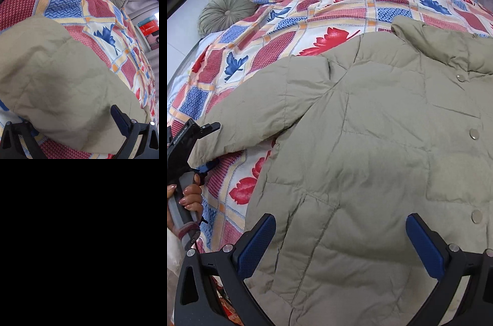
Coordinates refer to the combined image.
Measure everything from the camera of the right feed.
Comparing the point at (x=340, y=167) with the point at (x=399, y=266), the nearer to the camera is the point at (x=399, y=266).
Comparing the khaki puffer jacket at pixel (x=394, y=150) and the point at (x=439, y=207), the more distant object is the khaki puffer jacket at pixel (x=394, y=150).
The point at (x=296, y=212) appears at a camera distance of fifteen centimetres.
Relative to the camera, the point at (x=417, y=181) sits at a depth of thirteen centimetres.
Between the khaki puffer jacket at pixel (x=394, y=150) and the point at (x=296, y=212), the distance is twelve centimetres.
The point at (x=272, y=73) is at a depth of twenty-two centimetres.
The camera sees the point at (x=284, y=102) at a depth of twenty centimetres.
